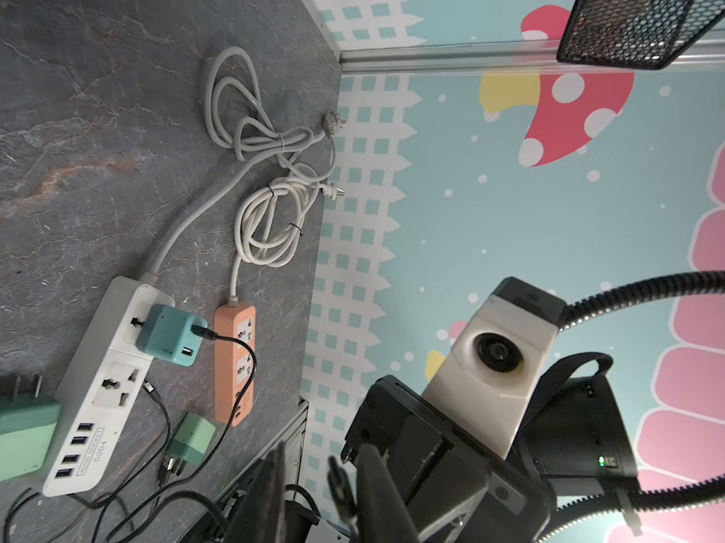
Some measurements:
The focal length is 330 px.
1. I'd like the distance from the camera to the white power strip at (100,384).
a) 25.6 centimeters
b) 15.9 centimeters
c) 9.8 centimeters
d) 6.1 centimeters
a
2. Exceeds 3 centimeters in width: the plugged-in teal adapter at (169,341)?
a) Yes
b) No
a
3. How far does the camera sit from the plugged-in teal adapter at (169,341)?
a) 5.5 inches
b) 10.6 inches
b
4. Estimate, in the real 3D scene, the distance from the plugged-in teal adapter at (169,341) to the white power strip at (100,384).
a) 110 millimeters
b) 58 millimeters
b
